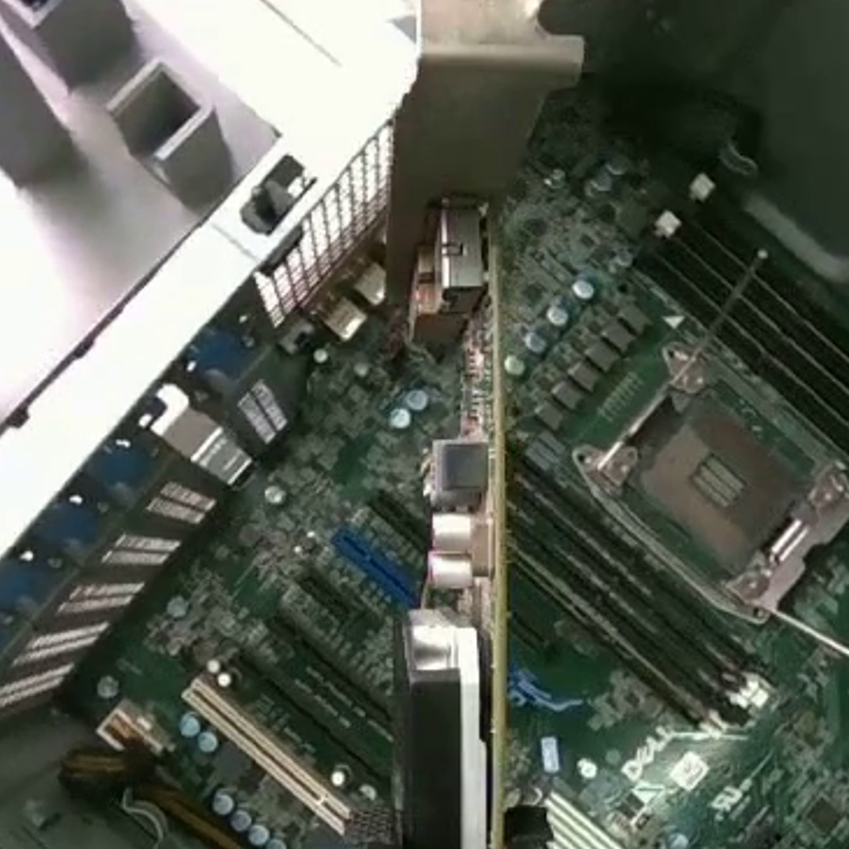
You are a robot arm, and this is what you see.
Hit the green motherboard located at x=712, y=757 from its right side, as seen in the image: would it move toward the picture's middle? Yes
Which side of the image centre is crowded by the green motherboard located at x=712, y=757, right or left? Right
